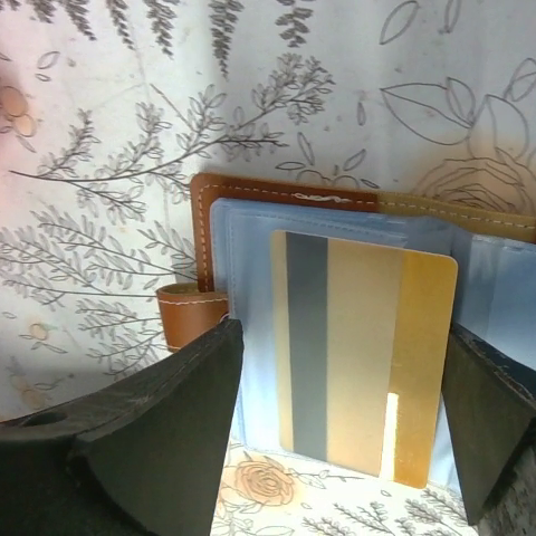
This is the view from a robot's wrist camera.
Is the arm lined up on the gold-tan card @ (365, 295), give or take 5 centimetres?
yep

